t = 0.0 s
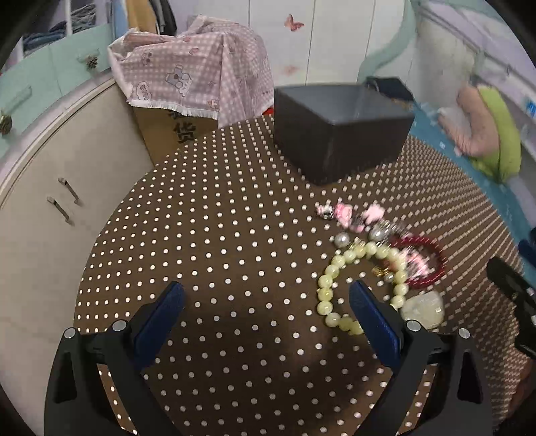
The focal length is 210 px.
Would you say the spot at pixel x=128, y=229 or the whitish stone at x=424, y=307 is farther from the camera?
the spot at pixel x=128, y=229

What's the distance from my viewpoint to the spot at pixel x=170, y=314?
~0.089 m

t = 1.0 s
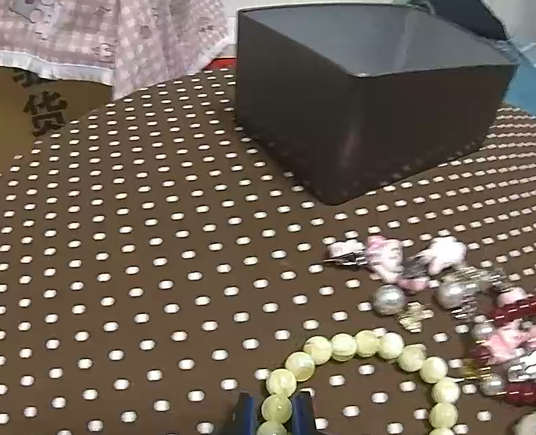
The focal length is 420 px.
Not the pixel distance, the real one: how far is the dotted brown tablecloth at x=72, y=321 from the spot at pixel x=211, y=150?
~0.118 m

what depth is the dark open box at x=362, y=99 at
~0.157 m

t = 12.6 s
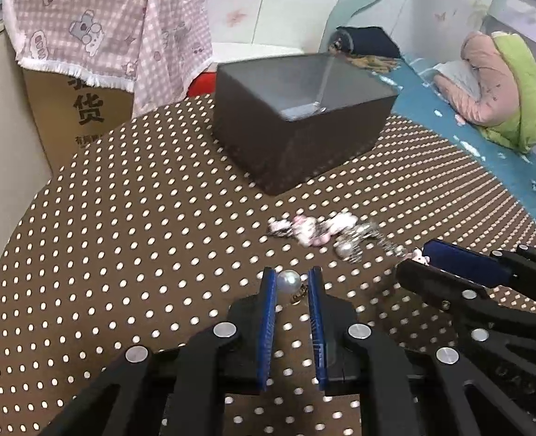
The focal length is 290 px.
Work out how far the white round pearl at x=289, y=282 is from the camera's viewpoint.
~0.133 m

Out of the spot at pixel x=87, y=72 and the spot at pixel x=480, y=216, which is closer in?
the spot at pixel x=480, y=216

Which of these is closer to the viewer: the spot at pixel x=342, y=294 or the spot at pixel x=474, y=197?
the spot at pixel x=342, y=294

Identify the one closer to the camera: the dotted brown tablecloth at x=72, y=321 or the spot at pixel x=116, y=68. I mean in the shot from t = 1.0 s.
the dotted brown tablecloth at x=72, y=321

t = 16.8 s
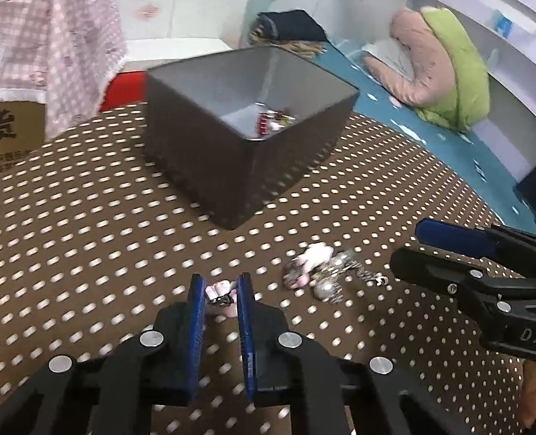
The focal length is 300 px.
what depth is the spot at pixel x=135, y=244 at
~0.157 m

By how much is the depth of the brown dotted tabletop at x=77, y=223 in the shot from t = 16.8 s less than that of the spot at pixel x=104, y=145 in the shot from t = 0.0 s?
0.371 m

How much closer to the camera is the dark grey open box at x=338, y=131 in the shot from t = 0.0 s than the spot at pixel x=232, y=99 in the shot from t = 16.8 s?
0.110 m

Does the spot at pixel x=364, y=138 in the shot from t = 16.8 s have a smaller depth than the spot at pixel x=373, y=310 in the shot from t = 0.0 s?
no

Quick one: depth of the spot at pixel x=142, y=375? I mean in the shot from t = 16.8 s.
~0.063 m

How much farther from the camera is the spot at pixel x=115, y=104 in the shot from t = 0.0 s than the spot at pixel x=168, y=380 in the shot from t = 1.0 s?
0.397 m

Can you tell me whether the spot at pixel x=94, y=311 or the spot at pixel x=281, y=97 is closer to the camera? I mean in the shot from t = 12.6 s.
the spot at pixel x=94, y=311

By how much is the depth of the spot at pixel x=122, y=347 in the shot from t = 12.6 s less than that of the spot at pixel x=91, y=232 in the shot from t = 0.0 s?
0.365 m

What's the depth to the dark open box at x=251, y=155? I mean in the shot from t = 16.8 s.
~0.139 m

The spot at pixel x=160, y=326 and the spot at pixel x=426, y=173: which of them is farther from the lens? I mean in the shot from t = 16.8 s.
the spot at pixel x=426, y=173

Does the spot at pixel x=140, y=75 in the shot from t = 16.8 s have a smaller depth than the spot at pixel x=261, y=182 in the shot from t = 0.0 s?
no

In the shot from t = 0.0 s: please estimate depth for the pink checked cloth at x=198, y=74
~0.512 m

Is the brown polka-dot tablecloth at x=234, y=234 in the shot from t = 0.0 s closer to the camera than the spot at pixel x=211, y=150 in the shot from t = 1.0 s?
yes

